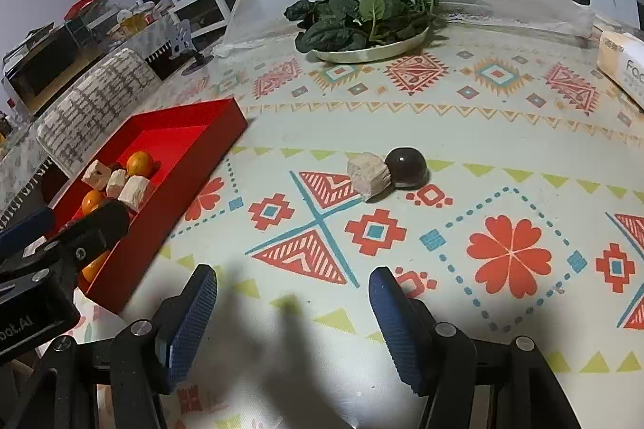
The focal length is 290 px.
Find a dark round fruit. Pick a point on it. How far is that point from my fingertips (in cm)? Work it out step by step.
Where the fingertips would meet: pixel (293, 274), depth: about 12.9 cm
Dark round fruit: pixel (405, 163), depth: about 16.7 cm
Forward = object depth - fingertip depth = 16.7 - 12.9 = 3.8 cm
Right of the fingertips: about 6.8 cm
Down from the fingertips: about -5.5 cm
Straight-line distance = sqrt(forward^2 + right^2 + down^2) = sqrt(3.8^2 + 6.8^2 + (-5.5)^2) = 9.5 cm
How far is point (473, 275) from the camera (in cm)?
12.9
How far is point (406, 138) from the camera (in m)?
0.213
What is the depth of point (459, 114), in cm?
21.0
